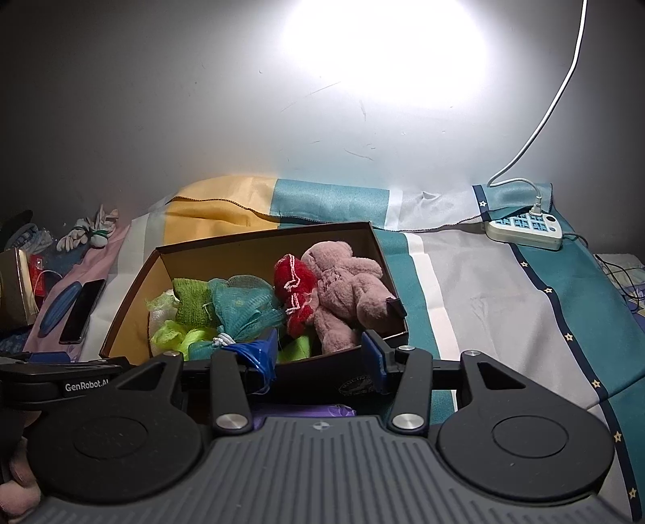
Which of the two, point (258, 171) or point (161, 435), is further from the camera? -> point (258, 171)
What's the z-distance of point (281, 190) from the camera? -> 601 millimetres
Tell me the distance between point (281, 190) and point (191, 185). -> 201 millimetres
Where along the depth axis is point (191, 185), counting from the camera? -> 593 millimetres
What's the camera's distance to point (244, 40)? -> 454 millimetres
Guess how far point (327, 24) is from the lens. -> 433 millimetres
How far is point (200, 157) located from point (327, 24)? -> 389 millimetres
